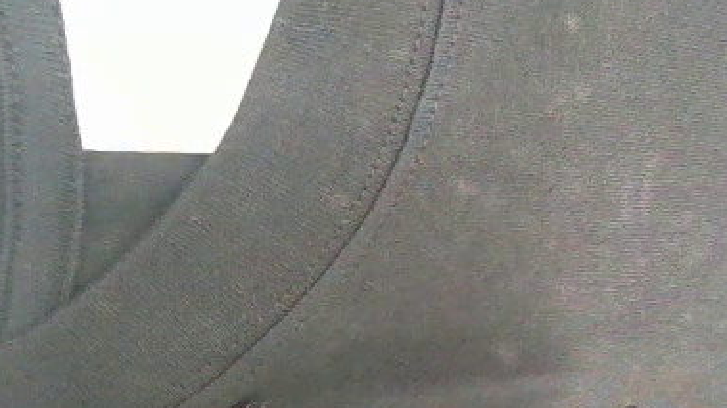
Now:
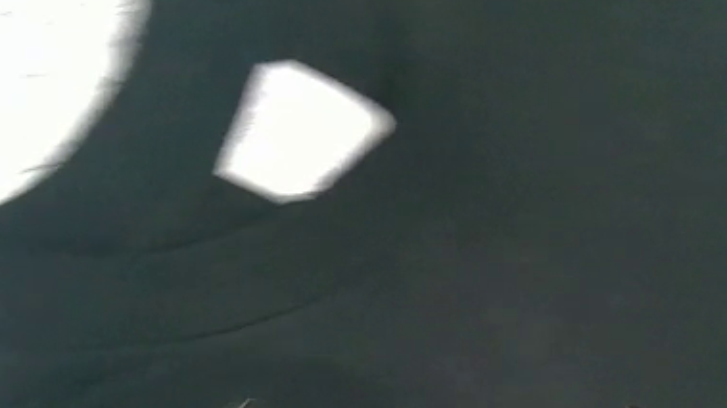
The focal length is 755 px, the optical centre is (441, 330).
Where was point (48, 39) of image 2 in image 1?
out of view
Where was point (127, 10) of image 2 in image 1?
out of view
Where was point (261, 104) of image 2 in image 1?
out of view
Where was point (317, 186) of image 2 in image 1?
out of view
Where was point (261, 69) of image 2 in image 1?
out of view
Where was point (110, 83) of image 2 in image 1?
out of view
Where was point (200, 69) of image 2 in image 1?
out of view
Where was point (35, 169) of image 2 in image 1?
out of view
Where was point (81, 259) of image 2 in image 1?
out of view
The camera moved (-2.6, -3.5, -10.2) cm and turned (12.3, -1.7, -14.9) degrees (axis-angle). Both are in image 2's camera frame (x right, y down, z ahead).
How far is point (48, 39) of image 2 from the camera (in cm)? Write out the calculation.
Same point in image 1: out of view, so can't triangulate
Estimated depth ≈ 17.5 cm
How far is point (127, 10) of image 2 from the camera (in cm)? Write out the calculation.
Same point in image 1: out of view, so can't triangulate
Estimated depth ≈ 17.5 cm
